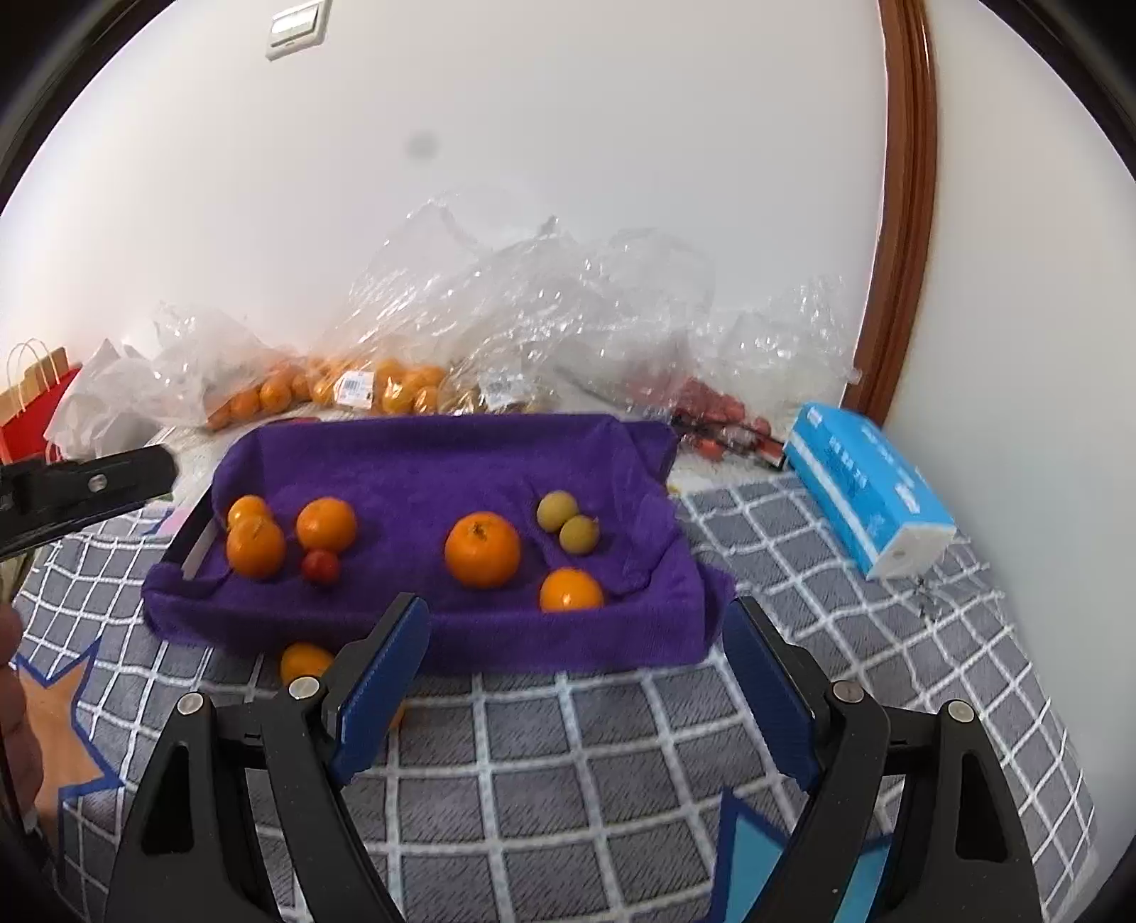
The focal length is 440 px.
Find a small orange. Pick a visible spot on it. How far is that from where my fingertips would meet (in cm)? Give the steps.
Where the fingertips would meet: pixel (580, 605), depth ~ 12.9 cm
Small orange: pixel (566, 588), depth ~ 21.7 cm
Ahead = object depth - fingertip depth = 21.7 - 12.9 = 8.8 cm
Right of the fingertips ~ -0.6 cm
Down from the fingertips ~ 1.6 cm
Straight-line distance = sqrt(ahead**2 + right**2 + down**2) = sqrt(8.8**2 + (-0.6)**2 + 1.6**2) = 9.0 cm
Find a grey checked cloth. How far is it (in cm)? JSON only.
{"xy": [566, 796], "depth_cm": 15.0}
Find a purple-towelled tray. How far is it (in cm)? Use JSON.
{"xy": [412, 476], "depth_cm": 32.8}
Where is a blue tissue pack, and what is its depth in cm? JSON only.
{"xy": [889, 517], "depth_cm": 23.9}
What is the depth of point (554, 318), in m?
0.369
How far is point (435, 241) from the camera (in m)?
0.354
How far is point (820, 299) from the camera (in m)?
0.394
